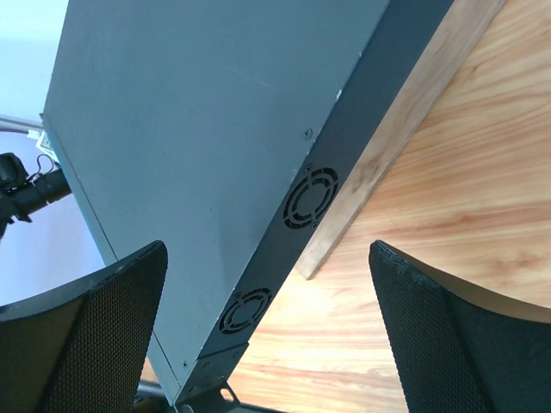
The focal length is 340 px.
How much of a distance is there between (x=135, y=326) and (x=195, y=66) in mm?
161

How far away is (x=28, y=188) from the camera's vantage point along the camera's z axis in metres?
0.648

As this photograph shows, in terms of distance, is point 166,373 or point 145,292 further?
point 166,373

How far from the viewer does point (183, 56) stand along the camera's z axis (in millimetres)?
220

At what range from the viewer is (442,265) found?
398mm

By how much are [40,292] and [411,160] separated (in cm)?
98.3

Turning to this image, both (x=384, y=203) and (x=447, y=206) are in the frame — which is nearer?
(x=447, y=206)

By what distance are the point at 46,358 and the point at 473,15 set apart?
1.626 feet

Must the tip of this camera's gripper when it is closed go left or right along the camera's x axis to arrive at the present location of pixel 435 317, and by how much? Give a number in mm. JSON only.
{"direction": "right", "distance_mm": 46}

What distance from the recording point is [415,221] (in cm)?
42.1

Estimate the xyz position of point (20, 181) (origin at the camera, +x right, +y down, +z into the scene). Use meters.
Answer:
(-0.488, -0.045, 0.640)

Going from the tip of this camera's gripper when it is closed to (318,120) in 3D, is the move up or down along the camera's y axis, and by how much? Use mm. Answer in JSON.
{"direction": "up", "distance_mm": 57}

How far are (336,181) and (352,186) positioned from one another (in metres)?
0.305

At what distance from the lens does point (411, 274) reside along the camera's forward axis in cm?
10.6

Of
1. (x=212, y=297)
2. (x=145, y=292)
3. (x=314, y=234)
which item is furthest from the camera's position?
(x=314, y=234)

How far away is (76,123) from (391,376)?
1.602 feet

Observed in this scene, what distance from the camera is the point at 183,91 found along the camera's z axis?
218mm

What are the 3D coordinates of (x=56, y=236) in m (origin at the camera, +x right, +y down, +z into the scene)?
(-0.624, 0.091, 0.958)

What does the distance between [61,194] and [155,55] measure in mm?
563

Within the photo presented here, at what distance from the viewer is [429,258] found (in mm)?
408

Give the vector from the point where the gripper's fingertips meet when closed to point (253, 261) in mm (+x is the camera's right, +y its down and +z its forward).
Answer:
(-8, 8, 22)

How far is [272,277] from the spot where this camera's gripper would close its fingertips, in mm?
48

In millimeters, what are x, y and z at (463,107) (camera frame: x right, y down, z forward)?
(228, -115, 392)

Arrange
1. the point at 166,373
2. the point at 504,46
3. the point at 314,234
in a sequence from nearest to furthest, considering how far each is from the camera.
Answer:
the point at 166,373 → the point at 504,46 → the point at 314,234

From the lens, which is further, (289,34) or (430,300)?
(289,34)

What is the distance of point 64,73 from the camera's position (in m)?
0.404

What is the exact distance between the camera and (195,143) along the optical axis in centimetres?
20.5
